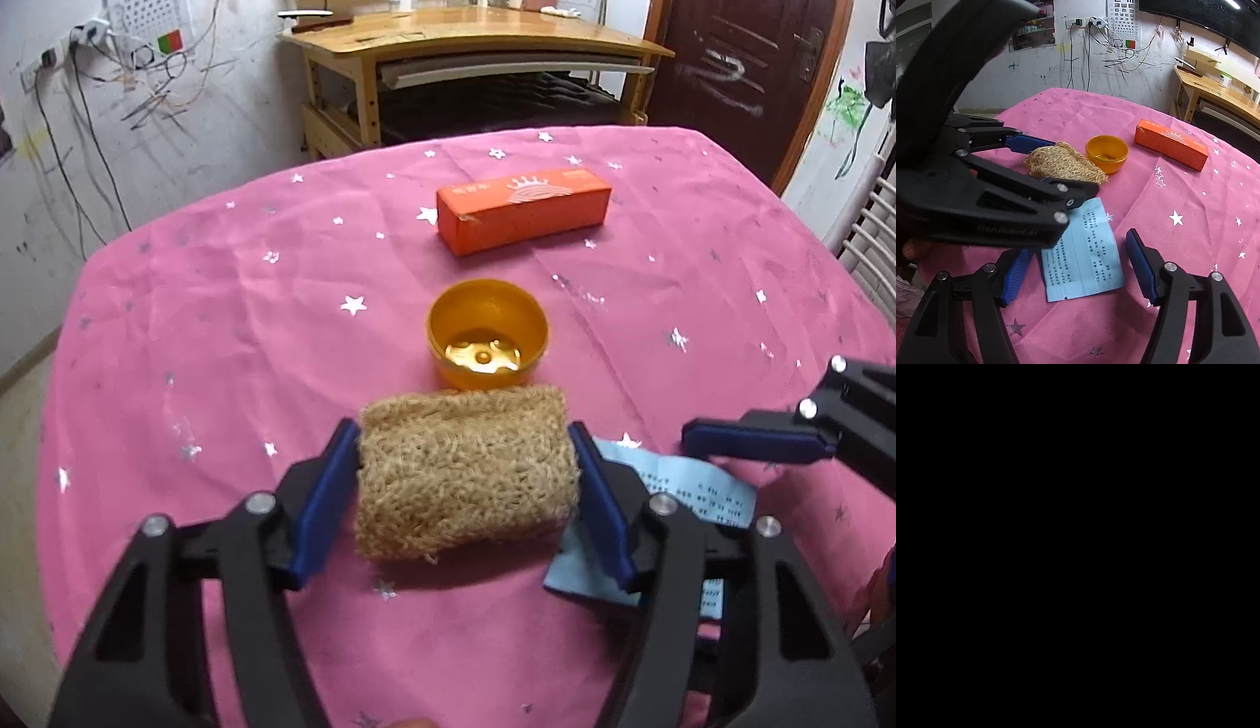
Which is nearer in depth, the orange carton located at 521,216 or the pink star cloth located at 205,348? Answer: the pink star cloth
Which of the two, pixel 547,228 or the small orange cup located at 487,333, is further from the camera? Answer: pixel 547,228
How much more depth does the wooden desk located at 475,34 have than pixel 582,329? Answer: around 41 cm
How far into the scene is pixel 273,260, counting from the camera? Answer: around 17 cm
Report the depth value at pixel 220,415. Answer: around 13 cm
